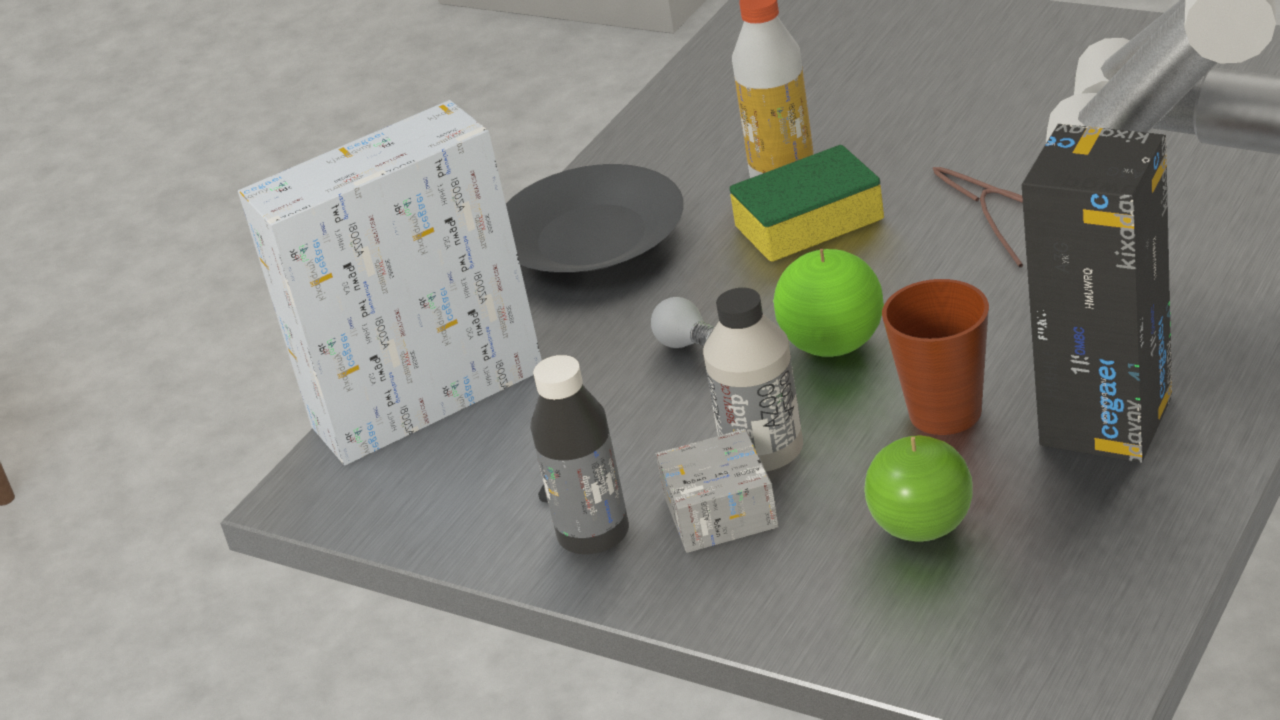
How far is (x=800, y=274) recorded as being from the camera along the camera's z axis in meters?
1.612

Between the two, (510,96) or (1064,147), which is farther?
(510,96)

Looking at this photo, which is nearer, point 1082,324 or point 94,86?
point 1082,324

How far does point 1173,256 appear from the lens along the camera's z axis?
1678mm

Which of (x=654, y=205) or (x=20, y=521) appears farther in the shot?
(x=20, y=521)

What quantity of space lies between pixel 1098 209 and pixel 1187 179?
400 millimetres

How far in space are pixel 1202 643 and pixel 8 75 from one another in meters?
3.318

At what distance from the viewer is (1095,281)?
1422 mm

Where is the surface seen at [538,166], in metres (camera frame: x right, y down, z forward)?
(-0.166, -0.316, 3.649)

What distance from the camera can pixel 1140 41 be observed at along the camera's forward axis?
1566 mm

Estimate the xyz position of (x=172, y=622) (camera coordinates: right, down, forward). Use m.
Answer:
(-0.601, 0.338, 2.876)

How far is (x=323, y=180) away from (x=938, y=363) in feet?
1.443

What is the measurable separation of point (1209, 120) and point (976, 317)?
0.230 meters

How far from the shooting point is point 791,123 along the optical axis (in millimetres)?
1807

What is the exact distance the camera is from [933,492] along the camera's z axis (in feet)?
4.681

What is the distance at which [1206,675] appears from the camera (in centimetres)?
251.8

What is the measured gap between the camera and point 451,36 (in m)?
4.068
